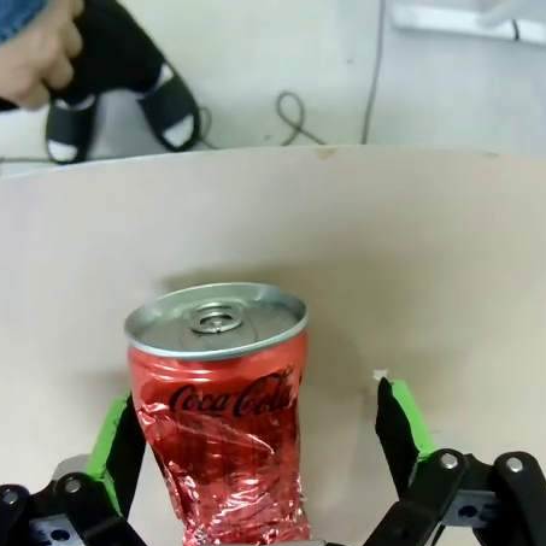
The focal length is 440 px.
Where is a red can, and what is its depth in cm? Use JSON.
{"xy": [218, 350], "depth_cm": 10.3}
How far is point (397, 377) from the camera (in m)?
0.150
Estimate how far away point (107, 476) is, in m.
0.099
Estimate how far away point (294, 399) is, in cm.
11.3
